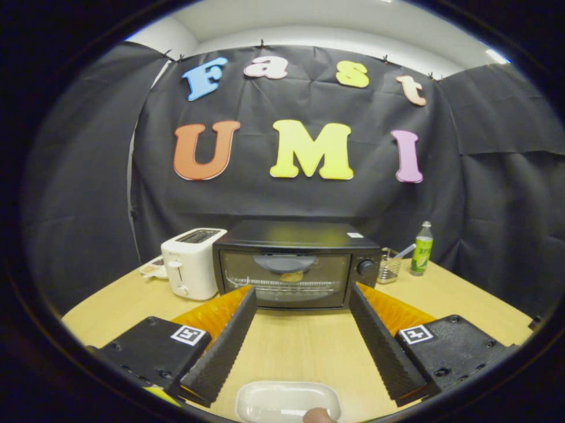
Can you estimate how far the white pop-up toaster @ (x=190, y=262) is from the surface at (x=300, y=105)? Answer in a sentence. The 3D distance between the surface at (x=300, y=105) and the white pop-up toaster @ (x=190, y=262) comes to 88.9cm.
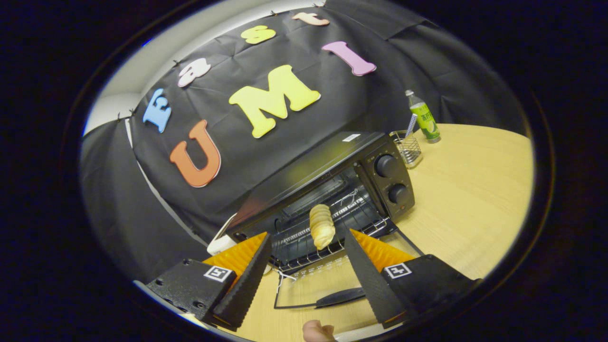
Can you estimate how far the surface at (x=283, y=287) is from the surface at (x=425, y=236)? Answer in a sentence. The 3D distance between the surface at (x=425, y=236) and the surface at (x=283, y=287) comes to 31.9cm.
